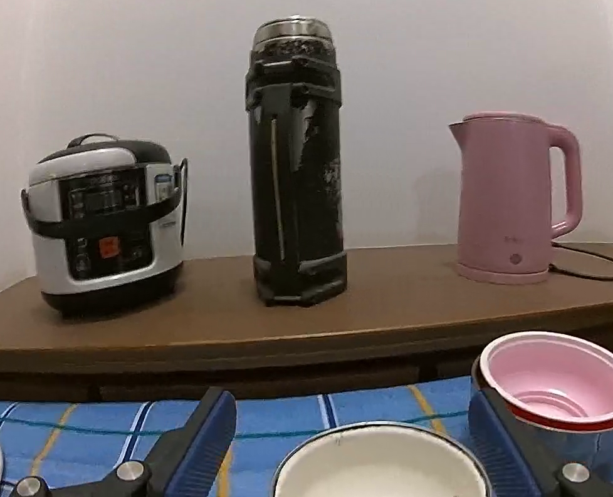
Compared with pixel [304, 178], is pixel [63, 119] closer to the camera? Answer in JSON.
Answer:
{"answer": false}
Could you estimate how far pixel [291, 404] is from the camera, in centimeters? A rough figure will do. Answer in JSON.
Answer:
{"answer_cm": 30}
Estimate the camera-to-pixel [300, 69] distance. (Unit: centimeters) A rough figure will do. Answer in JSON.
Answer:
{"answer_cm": 38}
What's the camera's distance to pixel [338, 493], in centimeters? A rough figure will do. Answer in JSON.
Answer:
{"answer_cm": 18}
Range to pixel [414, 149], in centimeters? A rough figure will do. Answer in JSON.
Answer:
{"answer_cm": 71}
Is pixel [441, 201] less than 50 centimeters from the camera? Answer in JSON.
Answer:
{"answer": false}
